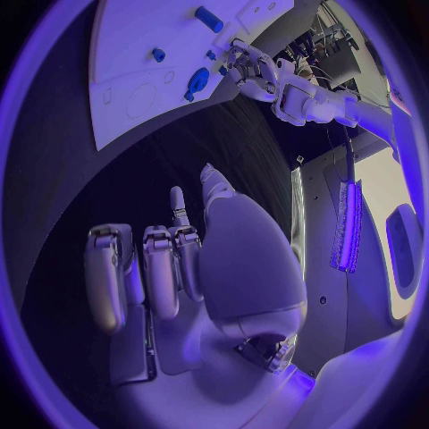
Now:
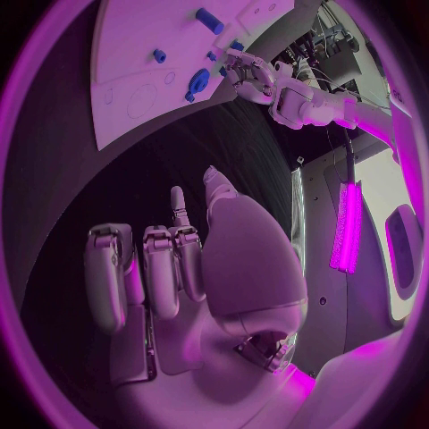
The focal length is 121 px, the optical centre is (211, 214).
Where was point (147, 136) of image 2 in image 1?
[147, 136]
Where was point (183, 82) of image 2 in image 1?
[183, 81]
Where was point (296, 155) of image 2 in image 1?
[295, 155]
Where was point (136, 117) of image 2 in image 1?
[135, 117]
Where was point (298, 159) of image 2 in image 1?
[298, 158]
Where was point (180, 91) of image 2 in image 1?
[179, 90]
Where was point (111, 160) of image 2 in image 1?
[110, 160]
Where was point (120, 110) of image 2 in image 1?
[119, 110]
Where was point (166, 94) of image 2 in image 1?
[166, 93]
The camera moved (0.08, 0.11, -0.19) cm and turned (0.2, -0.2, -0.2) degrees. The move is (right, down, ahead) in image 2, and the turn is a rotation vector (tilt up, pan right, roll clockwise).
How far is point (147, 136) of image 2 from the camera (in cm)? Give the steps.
Match in image 1: (147, 136)
Lens distortion: too large to triangulate
Depth by eye ~ 27.0 cm
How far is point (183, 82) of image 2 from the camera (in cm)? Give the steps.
Match in image 1: (183, 81)
Lens distortion: too large to triangulate
Depth by eye ~ 19.9 cm
